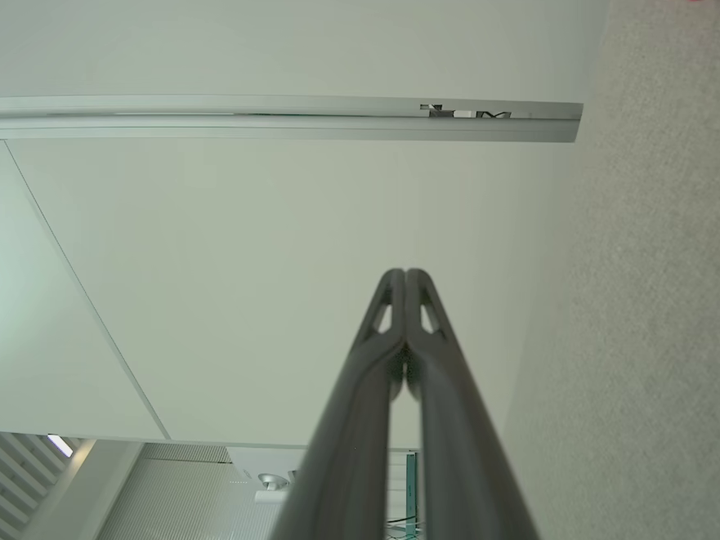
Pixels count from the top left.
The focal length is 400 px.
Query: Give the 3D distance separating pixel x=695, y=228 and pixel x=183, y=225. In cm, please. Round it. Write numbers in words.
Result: Eighty-two centimetres.
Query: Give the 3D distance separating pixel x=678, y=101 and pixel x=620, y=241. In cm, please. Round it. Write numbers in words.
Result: Nine centimetres.
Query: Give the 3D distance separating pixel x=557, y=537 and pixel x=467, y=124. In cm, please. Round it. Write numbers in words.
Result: Fifty-six centimetres.
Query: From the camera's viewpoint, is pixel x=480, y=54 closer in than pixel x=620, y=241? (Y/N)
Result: N.
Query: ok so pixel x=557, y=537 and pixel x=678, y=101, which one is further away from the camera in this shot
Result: Pixel x=557, y=537.
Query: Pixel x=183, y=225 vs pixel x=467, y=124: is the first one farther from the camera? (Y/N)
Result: Y.
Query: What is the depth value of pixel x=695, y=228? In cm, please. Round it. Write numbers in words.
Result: Seventeen centimetres.
